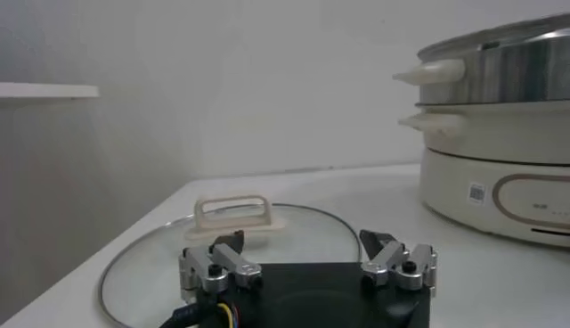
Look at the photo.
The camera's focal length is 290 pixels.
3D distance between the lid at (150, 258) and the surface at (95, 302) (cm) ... 7.6
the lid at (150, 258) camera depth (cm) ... 34.1
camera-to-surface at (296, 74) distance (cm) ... 64.9
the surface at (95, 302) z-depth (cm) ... 27.1
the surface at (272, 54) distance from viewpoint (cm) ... 63.8
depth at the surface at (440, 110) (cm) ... 35.0
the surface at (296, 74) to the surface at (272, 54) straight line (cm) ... 6.7
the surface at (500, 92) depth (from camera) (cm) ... 28.9
